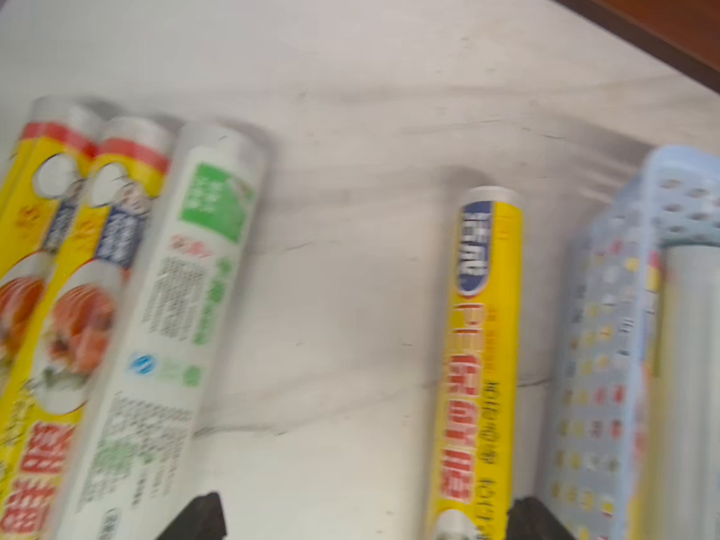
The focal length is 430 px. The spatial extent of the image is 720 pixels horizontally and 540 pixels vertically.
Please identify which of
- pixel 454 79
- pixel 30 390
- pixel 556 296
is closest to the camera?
pixel 30 390

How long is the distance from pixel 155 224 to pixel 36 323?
0.068 meters

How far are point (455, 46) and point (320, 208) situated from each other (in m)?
0.158

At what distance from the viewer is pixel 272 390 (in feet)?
0.797

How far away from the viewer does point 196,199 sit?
0.724 feet

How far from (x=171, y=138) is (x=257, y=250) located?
7.5 cm

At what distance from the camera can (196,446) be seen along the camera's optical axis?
9.14 inches

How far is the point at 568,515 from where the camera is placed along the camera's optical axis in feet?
0.674

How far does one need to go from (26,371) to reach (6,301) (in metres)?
0.036

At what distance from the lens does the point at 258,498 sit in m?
0.228

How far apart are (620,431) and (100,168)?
0.278 metres

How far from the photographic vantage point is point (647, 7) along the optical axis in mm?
329

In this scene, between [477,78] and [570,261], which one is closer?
[570,261]

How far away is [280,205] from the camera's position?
273mm

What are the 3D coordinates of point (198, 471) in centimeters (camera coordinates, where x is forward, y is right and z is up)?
(22.9, -8.4, -9.9)

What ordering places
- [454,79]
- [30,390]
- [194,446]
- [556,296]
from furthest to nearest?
[454,79], [556,296], [194,446], [30,390]

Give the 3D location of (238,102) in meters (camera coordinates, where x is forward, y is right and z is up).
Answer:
(0.291, -0.080, 0.104)

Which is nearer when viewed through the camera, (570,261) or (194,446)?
(194,446)

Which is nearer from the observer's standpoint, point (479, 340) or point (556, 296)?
point (479, 340)

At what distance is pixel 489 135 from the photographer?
302 mm

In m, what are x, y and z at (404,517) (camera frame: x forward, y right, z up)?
(0.232, 0.024, -0.125)

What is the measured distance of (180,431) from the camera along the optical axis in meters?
0.204

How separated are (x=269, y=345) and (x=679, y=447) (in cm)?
22.0
